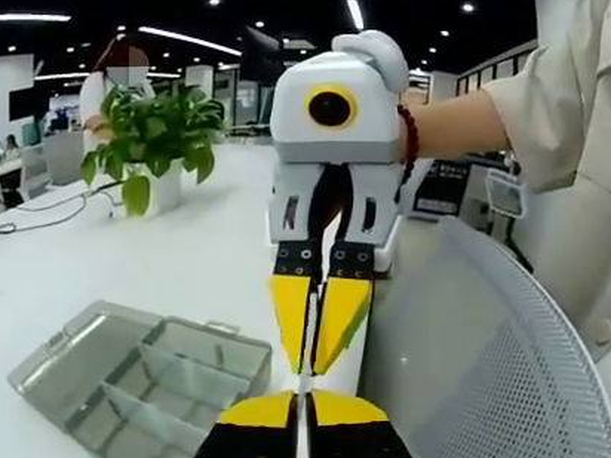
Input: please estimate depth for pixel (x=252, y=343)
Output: 261 mm.
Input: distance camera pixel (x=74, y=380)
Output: 202 mm.
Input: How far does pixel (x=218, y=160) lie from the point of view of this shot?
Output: 1373 mm.
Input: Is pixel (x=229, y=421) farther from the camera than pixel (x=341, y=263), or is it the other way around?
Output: Pixel (x=341, y=263).
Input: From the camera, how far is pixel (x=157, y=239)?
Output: 556 mm.
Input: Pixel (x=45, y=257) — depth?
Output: 454 mm.
